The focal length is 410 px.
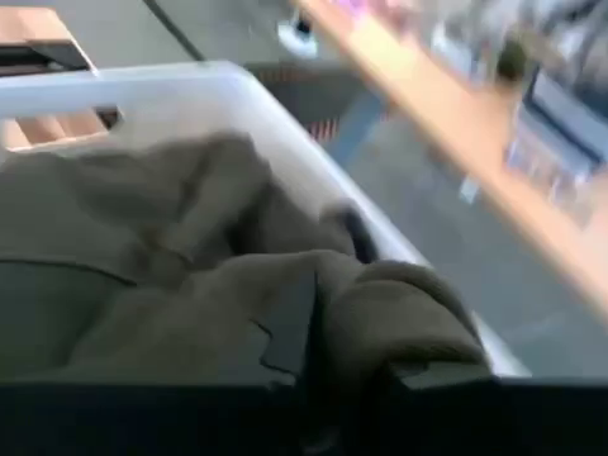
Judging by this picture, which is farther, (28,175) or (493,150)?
(493,150)

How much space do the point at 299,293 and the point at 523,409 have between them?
0.183 ft

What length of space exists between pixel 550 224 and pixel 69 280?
82.4 cm

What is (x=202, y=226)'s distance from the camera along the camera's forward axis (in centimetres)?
22.9

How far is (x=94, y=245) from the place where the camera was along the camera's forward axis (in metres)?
0.19

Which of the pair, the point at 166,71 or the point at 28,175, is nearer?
the point at 28,175

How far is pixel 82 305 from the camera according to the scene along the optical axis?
176 millimetres

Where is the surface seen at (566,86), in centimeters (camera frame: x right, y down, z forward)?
(58.6, -31.6, 95.0)

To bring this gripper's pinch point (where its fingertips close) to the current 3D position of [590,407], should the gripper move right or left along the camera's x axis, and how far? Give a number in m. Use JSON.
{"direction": "right", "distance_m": 0.021}

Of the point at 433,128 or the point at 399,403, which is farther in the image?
the point at 433,128

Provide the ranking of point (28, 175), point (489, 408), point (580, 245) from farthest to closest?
point (580, 245) > point (28, 175) > point (489, 408)

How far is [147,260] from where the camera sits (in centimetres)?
20.6

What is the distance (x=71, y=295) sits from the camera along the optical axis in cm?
17.6

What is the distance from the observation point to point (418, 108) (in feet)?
2.79

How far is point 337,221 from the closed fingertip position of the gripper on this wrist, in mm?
175

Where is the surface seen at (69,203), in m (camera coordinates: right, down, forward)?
(-0.123, -0.013, 0.207)

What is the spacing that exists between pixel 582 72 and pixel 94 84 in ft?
3.42

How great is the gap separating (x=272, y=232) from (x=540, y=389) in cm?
21.9

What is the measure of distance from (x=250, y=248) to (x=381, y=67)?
76.9cm

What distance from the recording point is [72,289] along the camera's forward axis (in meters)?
0.18

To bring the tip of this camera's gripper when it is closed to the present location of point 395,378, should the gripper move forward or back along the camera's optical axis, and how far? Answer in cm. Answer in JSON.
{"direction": "back", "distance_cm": 4.7}

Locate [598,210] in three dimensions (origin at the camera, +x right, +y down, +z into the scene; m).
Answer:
(0.638, -0.037, 0.927)

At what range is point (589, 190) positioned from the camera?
981 mm

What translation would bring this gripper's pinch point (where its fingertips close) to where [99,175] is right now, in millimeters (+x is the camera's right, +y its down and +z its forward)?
(-120, -49, 117)

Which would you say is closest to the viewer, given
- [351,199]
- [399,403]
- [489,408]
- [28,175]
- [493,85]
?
[489,408]

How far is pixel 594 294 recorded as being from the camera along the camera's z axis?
2.318ft

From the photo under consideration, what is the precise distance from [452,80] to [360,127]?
0.970ft
